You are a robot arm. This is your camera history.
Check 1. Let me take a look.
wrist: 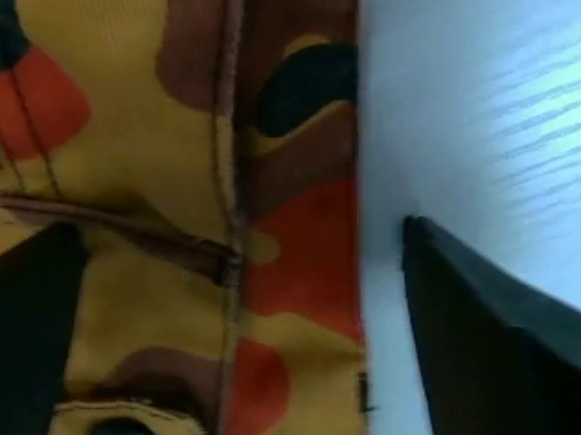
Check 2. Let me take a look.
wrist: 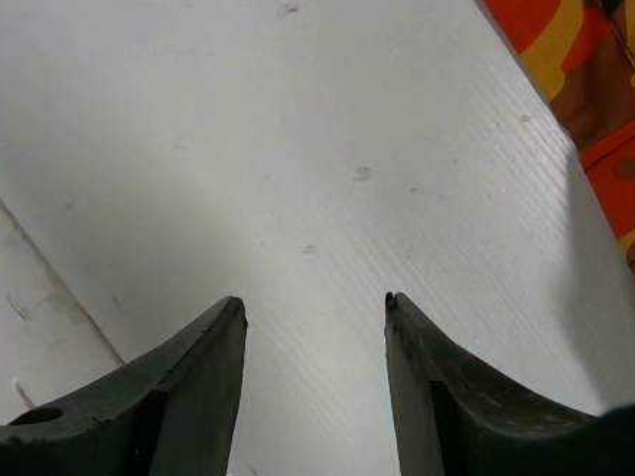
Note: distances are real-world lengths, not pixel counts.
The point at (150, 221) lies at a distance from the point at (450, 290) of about 0.156 meters.
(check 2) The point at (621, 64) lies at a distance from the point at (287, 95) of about 0.155 meters.
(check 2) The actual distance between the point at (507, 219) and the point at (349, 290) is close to 0.085 meters.
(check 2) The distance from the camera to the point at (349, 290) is 0.287 meters.
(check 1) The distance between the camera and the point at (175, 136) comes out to 0.126 meters.
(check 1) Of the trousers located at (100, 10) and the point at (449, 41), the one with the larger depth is the point at (449, 41).
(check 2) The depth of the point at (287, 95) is 0.284 meters.
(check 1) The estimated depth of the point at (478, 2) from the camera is 0.132 meters.
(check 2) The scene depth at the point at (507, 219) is 0.275 meters.
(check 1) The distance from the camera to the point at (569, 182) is 0.148 meters.
